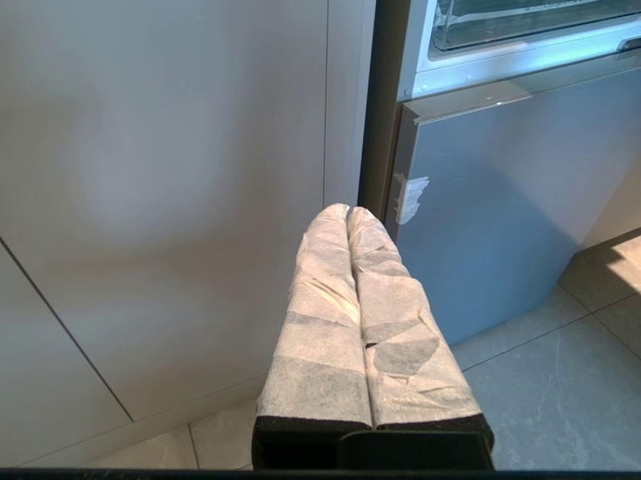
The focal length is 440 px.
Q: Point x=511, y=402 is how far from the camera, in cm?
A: 115.1 cm
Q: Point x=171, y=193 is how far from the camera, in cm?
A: 58.4 cm
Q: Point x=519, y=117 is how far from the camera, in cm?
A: 68.3 cm
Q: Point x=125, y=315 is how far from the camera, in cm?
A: 69.1 cm
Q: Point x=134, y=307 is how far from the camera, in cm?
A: 69.0 cm
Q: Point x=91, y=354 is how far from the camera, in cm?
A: 71.3 cm
